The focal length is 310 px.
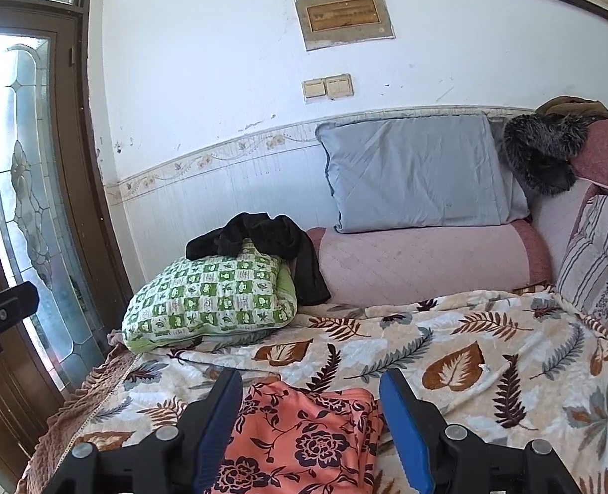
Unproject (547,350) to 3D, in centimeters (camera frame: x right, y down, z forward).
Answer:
(53.1, 20.2, 48.0)

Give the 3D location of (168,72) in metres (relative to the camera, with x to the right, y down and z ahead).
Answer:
(-0.573, -0.774, 1.071)

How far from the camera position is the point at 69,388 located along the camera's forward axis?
82.3cm

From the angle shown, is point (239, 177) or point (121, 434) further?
point (239, 177)

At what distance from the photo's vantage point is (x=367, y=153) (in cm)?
91.6

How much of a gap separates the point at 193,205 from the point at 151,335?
631 millimetres

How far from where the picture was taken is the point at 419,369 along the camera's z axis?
1.831ft

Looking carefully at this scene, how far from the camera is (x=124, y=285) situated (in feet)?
4.097

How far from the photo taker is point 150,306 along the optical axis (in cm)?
75.4

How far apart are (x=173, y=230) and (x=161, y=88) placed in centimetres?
64.6

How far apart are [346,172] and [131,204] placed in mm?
997

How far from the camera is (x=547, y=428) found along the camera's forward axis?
1.008 feet

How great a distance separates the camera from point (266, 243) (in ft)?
2.957

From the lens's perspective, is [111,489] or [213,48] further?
[213,48]

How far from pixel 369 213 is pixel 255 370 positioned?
0.564m

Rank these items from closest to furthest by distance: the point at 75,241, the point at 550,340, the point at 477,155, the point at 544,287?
1. the point at 550,340
2. the point at 544,287
3. the point at 477,155
4. the point at 75,241

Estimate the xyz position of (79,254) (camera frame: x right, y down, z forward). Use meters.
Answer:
(-0.933, -0.007, 1.025)

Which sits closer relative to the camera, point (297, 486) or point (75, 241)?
point (297, 486)

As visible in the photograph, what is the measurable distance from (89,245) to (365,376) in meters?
1.203

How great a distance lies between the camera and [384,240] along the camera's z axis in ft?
2.876

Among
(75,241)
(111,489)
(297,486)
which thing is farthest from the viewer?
(75,241)

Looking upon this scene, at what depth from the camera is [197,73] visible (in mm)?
1054

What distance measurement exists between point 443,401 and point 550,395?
0.217 metres
